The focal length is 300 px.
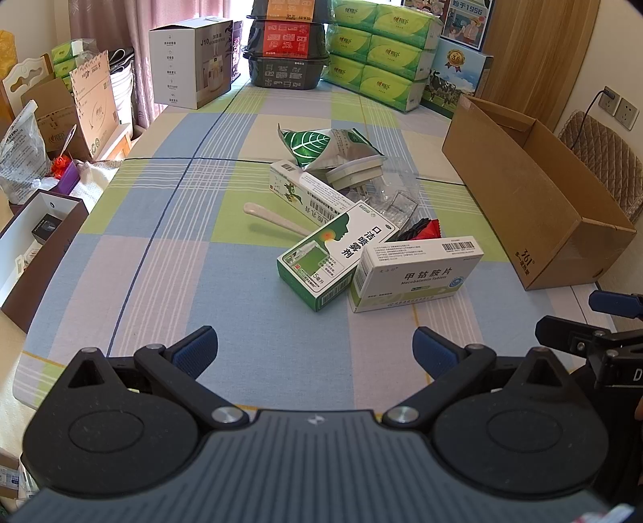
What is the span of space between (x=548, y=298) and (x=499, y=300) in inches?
3.92

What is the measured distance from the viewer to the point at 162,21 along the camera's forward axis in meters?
1.04

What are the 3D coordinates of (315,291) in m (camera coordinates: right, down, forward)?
(0.000, 0.030, 0.254)

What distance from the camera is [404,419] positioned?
0.188 feet

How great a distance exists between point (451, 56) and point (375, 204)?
51.7 centimetres

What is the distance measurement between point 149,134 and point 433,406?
1.903 ft

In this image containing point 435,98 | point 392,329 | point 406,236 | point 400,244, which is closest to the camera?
point 400,244

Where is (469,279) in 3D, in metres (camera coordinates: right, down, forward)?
(0.185, 0.027, 0.326)

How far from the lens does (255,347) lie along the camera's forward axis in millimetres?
247

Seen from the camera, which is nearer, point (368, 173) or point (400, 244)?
point (400, 244)

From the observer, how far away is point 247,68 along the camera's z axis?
71.2 centimetres

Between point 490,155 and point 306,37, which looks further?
point 306,37

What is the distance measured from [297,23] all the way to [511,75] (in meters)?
0.69

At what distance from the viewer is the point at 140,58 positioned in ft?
3.73

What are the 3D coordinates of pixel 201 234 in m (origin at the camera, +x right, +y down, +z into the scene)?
(-0.130, -0.025, 0.324)

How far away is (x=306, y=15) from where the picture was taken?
0.49 meters

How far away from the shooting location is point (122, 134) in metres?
1.10

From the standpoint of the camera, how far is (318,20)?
0.51 metres

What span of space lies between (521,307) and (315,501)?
0.37 metres

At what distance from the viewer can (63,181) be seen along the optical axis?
27.23 inches

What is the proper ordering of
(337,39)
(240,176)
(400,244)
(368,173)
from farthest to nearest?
(337,39) > (240,176) > (368,173) > (400,244)

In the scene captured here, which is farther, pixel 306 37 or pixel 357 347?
pixel 306 37

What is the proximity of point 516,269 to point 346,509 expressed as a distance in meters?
0.41
